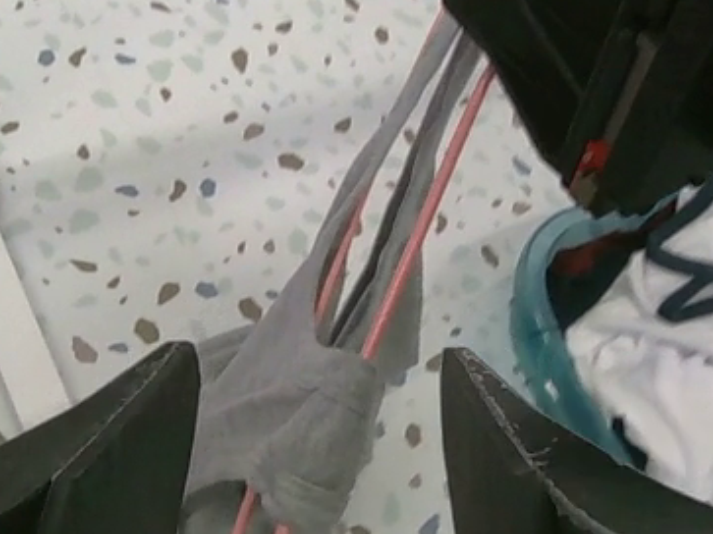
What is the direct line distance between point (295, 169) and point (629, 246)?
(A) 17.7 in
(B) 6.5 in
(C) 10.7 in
(C)
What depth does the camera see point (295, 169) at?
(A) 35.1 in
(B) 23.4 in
(B)
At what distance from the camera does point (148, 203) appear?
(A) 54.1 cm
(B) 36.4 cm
(A)
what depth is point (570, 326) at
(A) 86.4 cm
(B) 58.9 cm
(B)
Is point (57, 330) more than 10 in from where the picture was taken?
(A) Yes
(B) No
(A)
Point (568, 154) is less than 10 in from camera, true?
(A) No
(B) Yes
(B)
